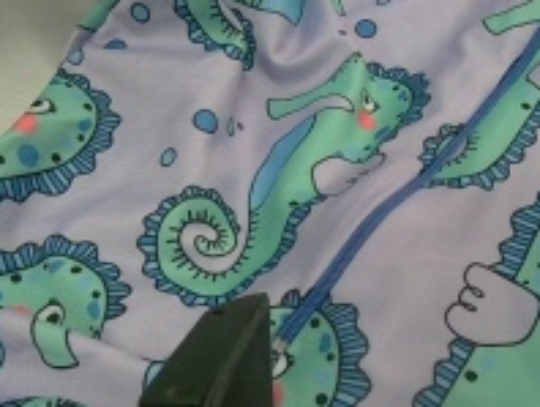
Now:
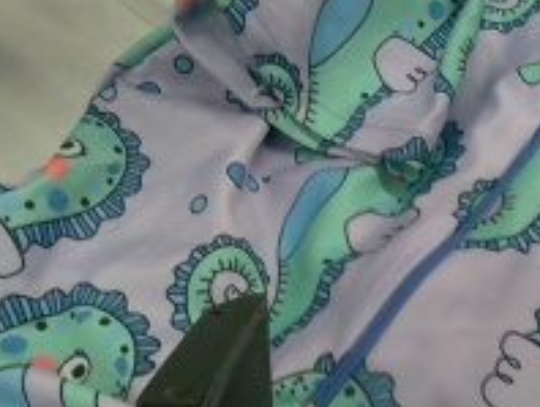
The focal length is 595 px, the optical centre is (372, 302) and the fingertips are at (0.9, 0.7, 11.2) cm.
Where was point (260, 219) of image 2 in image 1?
[228, 171]
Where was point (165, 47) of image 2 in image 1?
[123, 0]
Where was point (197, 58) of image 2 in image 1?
[156, 6]
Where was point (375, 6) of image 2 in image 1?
out of view
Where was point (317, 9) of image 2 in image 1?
out of view
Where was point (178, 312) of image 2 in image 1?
[150, 261]
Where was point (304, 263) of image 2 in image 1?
[272, 209]
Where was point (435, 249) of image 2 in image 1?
[398, 190]
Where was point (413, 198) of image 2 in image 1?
[379, 145]
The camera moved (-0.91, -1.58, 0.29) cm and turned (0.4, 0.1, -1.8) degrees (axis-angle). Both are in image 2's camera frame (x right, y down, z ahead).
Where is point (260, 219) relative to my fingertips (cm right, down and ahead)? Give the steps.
Match in image 1: (228, 171)
Lens distortion: small
Corrected for the turn = (228, 171) rotated by (-0.4, -0.1, 1.8) degrees = (231, 171)
Parallax in y = 171 − 219 = -48 px
Pixels from centre = 171 − 302 = -131 px
Depth = (focal length × move down − pixels from centre × move ahead) ÷ parallax = (595 × (-1.58) − (-131) × 0.29) ÷ (-48) = (-940.1 − (-37.99)) ÷ (-48) = -902.11 ÷ (-48) = 18.8 cm
Right of the camera = (x − centre x) × depth ÷ focal length = (260 − 372) × 18.8 ÷ 595 = -3.5 cm
Down from the camera = (y − centre y) × depth ÷ focal length = (219 − 302) × 18.8 ÷ 595 = -2.6 cm
Offset = (right, down, depth) − fingertips = (-3.5, -2.6, 18.8) − (0.9, 0.7, 11.2) = (-4.4, -3.3, 7.6) cm
Would the fingertips close on that exact spot? no
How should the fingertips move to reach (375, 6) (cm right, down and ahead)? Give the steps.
Match in image 1: out of view, so can't triangulate
Estimated depth ≈ 20.8 cm
Right of the camera = (x − centre x) × depth ÷ focal length = (375 − 372) × 20.8 ÷ 595 = 0.1 cm
Down from the camera = (y − centre y) × depth ÷ focal length = (6 − 302) × 20.8 ÷ 595 = -10.3 cm
Offset = (right, down, depth) − fingertips = (0.1, -10.3, 20.8) − (0.9, 0.7, 11.2) = (-0.8, -11.0, 9.6) cm
Would the fingertips close on that exact spot? no
